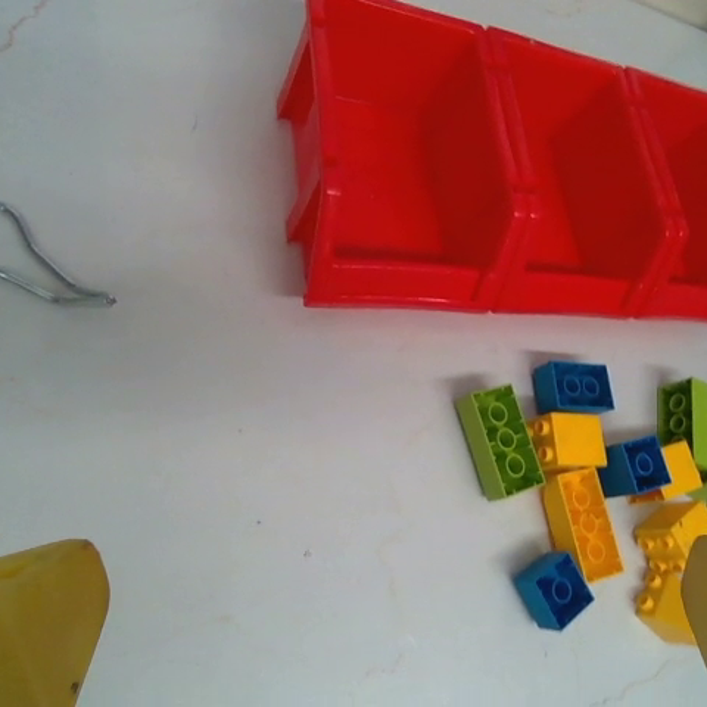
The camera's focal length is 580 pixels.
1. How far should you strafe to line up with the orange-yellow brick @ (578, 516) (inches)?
4.5 inches right.
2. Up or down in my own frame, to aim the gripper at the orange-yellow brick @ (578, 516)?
Down.
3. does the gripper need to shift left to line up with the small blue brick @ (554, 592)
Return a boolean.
False
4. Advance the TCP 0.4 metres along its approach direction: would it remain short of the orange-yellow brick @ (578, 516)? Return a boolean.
False
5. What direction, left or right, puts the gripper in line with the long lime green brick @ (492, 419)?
Right.
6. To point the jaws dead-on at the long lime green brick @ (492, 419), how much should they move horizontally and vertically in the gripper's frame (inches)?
2.5 inches right / 4.8 inches down.
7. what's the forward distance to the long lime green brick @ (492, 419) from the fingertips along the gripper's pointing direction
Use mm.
238 millimetres.
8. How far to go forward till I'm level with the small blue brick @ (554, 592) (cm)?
16.7 centimetres.
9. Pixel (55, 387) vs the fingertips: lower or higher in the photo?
Higher.
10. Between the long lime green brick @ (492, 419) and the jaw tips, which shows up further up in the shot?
The long lime green brick @ (492, 419).
